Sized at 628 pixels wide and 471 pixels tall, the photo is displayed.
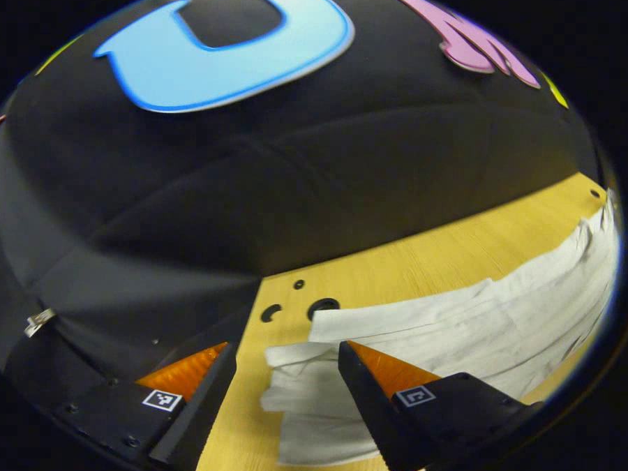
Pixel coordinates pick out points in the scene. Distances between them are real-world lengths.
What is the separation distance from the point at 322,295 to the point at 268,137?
264mm

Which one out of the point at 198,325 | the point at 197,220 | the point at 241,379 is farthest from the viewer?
the point at 198,325

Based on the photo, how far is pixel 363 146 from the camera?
0.808ft

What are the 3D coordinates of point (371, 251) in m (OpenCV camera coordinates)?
(0.102, 0.031, 0.385)

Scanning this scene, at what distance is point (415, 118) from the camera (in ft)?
0.720

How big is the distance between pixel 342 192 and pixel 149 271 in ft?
1.207

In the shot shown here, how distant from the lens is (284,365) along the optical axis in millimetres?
205

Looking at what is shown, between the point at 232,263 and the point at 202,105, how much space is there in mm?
295

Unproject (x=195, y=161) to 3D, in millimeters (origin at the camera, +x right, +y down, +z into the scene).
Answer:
(-144, -107, 235)

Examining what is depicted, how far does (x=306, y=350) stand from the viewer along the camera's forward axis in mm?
200

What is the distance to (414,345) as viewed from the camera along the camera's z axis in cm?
19.9

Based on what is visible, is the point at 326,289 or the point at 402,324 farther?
the point at 326,289

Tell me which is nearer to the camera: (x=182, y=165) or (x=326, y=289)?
(x=182, y=165)

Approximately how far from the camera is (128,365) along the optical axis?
26.8 cm

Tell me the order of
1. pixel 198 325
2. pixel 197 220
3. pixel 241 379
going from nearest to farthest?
pixel 241 379
pixel 197 220
pixel 198 325

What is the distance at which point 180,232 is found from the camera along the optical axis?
0.996 ft

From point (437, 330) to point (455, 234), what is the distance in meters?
0.209

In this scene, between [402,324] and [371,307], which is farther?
[371,307]

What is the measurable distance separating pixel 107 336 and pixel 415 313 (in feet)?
1.806

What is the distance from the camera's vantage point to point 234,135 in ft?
0.727

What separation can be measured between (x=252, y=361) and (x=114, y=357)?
0.339 metres

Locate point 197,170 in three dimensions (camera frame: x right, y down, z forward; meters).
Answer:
(-0.145, -0.096, 0.243)

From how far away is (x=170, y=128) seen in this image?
0.198 m
